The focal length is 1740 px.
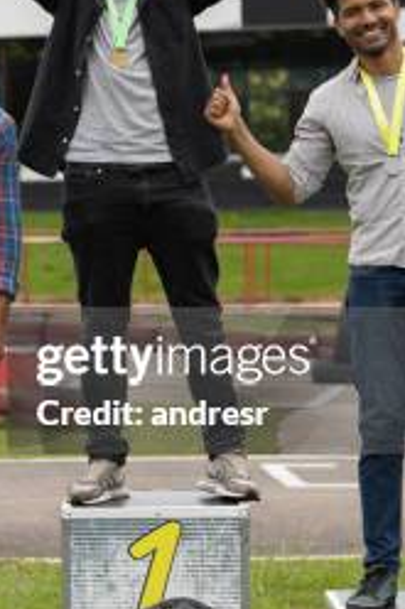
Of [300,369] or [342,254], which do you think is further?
[342,254]

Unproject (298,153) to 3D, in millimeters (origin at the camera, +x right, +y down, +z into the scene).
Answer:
(297, -466, 5386)

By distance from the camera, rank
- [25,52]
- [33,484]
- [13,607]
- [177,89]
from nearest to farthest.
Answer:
[177,89] < [13,607] < [33,484] < [25,52]

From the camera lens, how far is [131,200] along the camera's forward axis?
5.28 meters

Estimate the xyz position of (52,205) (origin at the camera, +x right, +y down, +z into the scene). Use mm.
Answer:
(-2352, -1556, 27293)

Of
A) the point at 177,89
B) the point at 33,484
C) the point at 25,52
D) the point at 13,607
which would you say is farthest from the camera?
the point at 25,52

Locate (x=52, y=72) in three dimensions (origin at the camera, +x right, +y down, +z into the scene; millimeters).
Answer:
(-458, -709, 5288)

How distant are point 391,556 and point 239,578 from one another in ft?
1.54

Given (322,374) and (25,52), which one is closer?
(322,374)

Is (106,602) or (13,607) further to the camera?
(13,607)

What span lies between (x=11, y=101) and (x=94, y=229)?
74.0ft

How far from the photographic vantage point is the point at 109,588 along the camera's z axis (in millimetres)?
5434

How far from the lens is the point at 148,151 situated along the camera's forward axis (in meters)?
5.26

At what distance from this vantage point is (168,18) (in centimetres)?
528

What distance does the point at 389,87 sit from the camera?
527 cm

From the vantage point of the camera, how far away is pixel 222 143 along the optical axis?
5.31 m

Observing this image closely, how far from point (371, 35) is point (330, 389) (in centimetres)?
148

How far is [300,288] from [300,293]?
222mm

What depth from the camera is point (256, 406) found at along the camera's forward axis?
18.4 feet

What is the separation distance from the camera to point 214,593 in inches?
214

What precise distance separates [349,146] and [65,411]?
1.26 meters

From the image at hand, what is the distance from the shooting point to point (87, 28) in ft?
17.3

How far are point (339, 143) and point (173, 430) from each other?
108 centimetres
